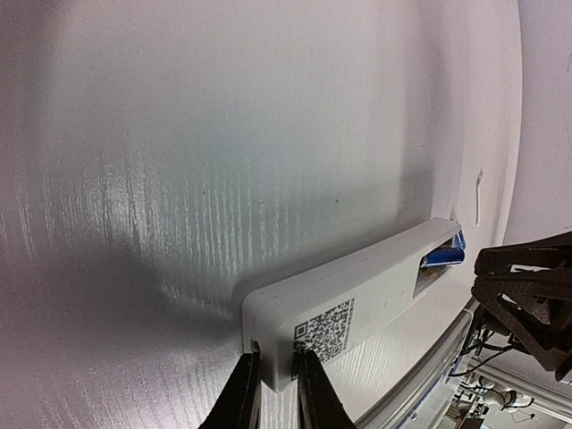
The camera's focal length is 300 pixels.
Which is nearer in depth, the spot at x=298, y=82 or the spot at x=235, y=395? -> That's the spot at x=235, y=395.
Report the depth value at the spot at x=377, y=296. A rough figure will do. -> The spot at x=377, y=296 sits about 11 centimeters away.
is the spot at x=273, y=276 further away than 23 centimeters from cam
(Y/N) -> N.
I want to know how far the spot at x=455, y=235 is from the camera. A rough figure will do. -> Around 17 centimeters.
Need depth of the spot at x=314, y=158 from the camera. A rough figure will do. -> 10 centimeters.
